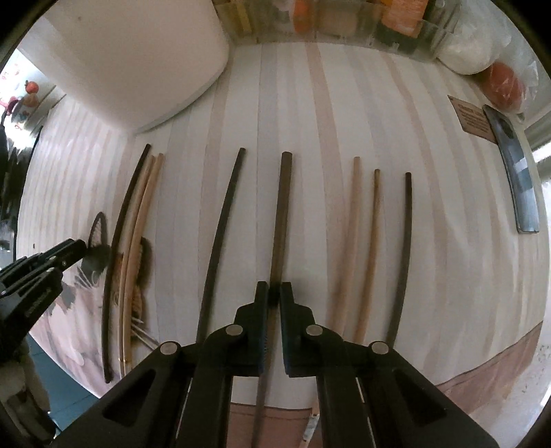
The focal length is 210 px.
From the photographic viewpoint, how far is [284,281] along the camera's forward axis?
131mm

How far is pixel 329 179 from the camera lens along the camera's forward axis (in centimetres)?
13.3

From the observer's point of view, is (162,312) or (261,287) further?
(162,312)

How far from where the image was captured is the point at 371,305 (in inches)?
4.86

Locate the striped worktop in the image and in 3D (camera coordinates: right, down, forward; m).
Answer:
(429, 241), at (0.109, 0.003, 0.122)

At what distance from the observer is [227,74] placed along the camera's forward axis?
150 millimetres

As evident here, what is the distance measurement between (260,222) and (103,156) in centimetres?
18.5

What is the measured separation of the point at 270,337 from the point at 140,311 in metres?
0.105

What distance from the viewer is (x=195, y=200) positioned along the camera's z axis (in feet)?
0.454

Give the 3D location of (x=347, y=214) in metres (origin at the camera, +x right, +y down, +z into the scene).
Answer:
(0.046, -0.015, 0.131)

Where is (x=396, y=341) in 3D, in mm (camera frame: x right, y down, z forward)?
(85, 72, 119)

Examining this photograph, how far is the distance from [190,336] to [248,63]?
0.237 m

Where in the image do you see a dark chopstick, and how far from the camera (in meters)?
[280, 220], 0.134 meters

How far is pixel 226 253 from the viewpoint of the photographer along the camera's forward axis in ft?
0.444

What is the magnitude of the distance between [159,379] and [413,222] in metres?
0.163

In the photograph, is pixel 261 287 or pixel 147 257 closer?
pixel 261 287

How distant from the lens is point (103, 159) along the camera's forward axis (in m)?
0.156

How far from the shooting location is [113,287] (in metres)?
0.142
